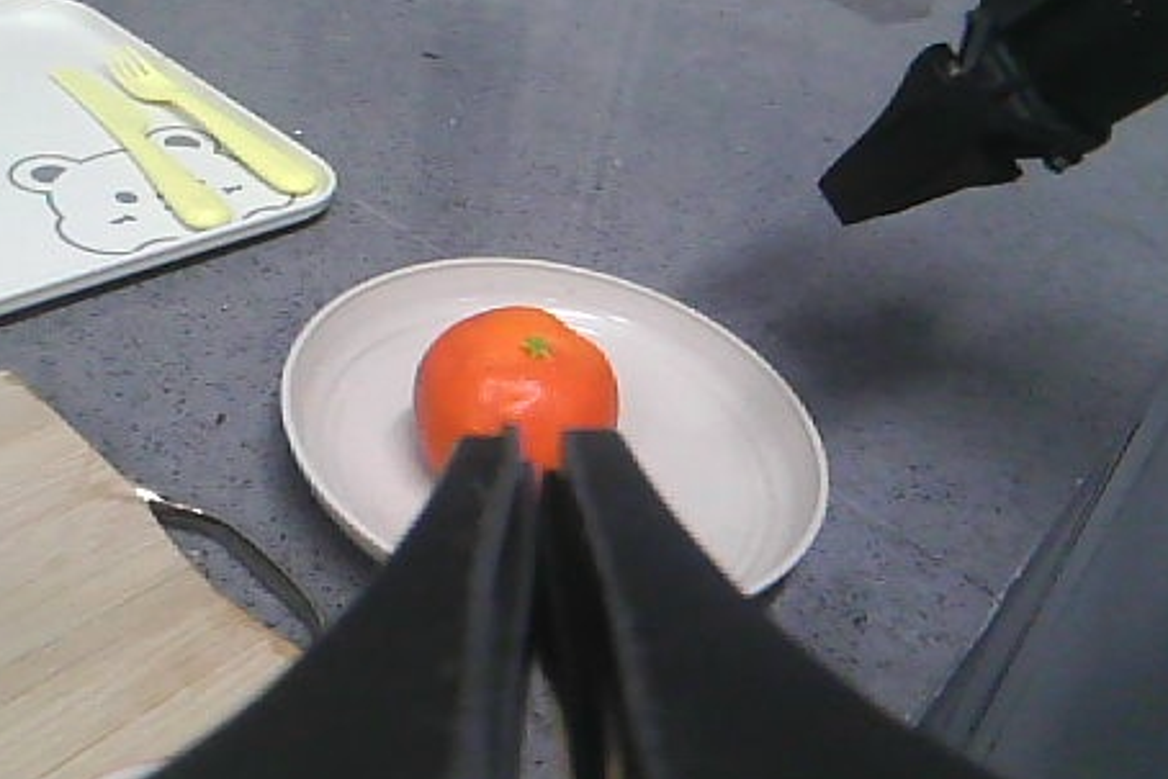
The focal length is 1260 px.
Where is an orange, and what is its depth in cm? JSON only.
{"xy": [502, 368], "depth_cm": 42.4}
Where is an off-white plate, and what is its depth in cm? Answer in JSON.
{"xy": [726, 443], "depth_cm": 49.1}
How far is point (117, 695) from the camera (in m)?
0.332
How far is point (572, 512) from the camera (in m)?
0.108
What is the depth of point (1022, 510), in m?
0.501
